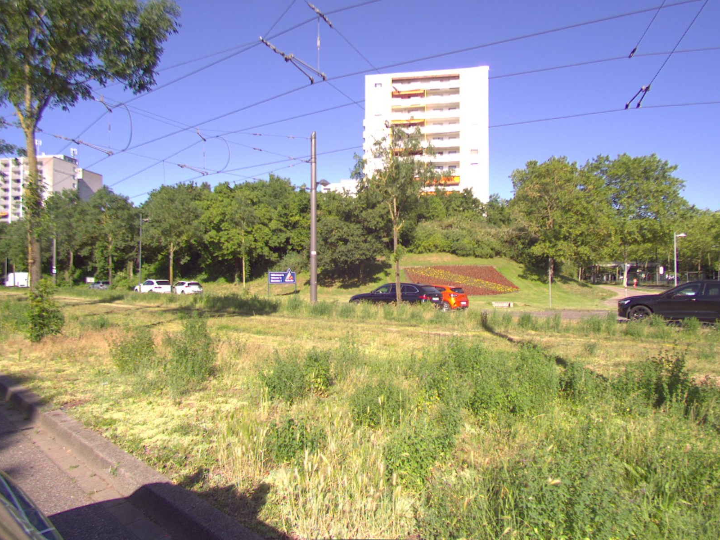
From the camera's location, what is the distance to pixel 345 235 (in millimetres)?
36251

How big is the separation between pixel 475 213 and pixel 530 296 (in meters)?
22.0

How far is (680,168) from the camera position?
61594 mm

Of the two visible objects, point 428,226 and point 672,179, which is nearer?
point 428,226

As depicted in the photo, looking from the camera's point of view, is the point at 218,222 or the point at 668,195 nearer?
the point at 218,222

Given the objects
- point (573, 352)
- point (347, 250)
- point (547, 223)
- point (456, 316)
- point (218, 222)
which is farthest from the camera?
point (218, 222)

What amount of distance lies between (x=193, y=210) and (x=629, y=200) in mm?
60612

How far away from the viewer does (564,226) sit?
40.0m

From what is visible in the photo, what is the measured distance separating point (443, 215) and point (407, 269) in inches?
401

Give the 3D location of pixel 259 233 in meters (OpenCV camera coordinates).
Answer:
(-10.34, -3.70, 46.51)

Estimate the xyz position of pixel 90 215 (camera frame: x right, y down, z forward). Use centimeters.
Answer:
(-2297, -451, 3849)

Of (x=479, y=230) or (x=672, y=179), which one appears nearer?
(x=479, y=230)

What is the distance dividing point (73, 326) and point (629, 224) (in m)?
68.9

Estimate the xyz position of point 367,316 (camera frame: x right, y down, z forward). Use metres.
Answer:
(0.26, 1.51, 14.95)

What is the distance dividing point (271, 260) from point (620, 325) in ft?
127

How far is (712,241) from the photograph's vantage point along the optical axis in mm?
68426

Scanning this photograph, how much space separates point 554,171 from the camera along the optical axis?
40.3m

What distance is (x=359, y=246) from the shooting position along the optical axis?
37.3m

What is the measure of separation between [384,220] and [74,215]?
2977 centimetres

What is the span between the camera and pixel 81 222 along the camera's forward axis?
43.4 metres

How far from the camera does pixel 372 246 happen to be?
37.1 meters

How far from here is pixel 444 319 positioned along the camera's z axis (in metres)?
13.6

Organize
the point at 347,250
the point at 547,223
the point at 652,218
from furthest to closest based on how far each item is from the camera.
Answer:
the point at 652,218 > the point at 547,223 > the point at 347,250
